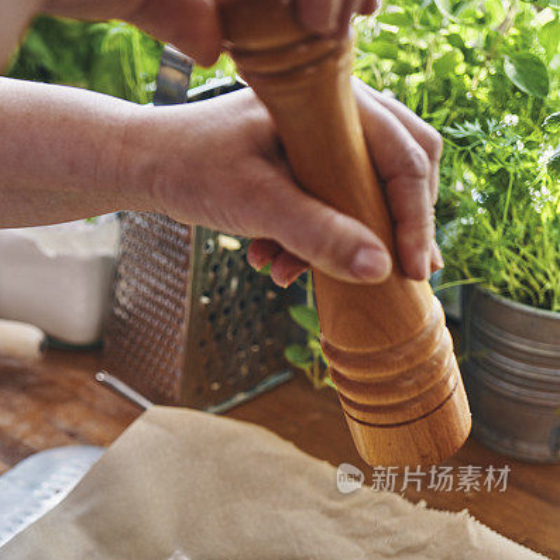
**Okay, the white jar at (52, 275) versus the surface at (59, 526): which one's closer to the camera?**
surface at (59, 526)

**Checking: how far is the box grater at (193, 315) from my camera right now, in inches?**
42.2

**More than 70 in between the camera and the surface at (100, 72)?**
no

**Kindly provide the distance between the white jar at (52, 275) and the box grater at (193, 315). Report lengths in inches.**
5.4

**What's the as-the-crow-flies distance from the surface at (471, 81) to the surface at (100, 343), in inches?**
13.9

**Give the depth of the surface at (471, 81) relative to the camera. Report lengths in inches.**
38.5

